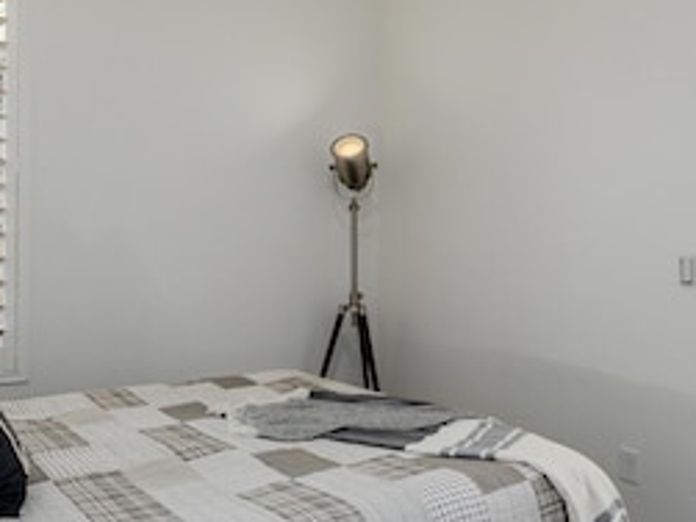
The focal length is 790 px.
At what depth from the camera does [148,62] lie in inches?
141

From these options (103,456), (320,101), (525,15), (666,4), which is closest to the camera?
(103,456)

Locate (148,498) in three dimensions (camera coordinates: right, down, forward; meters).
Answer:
(-0.44, 0.52, 1.73)

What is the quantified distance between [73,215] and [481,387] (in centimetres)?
201

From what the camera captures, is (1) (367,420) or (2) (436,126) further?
(2) (436,126)

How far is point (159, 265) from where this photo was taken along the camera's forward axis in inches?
143

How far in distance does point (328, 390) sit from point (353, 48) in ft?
7.19

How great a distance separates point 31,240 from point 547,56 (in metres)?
2.31

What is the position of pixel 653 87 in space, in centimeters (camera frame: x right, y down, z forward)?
(114, -65, 297)

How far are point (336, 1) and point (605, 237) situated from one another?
199cm

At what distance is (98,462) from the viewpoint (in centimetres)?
202

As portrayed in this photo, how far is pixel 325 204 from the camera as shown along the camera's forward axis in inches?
165

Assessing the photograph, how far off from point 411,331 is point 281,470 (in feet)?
7.66

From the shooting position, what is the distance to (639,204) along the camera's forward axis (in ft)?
9.96

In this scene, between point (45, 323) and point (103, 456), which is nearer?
point (103, 456)

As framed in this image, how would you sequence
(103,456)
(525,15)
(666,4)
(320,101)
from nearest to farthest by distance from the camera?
(103,456) → (666,4) → (525,15) → (320,101)

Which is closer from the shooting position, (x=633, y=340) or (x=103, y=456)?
(x=103, y=456)

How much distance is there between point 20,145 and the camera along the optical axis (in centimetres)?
325

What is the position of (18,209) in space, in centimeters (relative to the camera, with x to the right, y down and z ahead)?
(-136, -21, 325)

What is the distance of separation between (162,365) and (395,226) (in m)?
1.45

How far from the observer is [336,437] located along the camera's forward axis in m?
2.22

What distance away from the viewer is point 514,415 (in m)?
3.57

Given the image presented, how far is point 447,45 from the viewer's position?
12.9 feet
